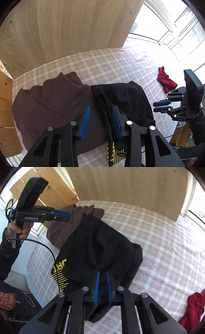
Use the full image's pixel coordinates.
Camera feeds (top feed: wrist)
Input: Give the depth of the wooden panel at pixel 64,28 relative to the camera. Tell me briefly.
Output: Approximately 6.8 in.
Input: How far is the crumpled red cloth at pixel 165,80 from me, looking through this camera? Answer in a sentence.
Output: It's about 14.1 in away.
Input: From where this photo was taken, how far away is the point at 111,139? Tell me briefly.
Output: Close to 6.3 in.
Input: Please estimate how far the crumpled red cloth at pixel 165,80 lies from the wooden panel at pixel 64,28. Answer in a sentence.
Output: I'd say 21.6 in.
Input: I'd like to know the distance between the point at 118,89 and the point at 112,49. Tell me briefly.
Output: approx 7.5 in
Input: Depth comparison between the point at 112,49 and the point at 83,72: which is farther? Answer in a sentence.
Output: It's the point at 112,49.
